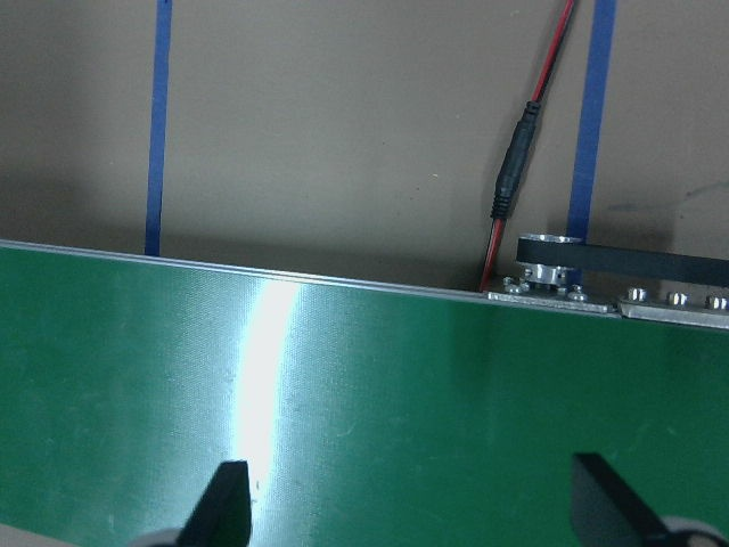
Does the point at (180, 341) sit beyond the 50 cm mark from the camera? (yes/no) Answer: no
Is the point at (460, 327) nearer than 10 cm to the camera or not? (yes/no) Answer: no
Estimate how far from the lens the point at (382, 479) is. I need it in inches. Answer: 9.0 in
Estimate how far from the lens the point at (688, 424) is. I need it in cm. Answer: 19.7 cm
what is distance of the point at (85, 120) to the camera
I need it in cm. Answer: 32.4 cm
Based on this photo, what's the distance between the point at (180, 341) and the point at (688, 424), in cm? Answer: 21.6 cm
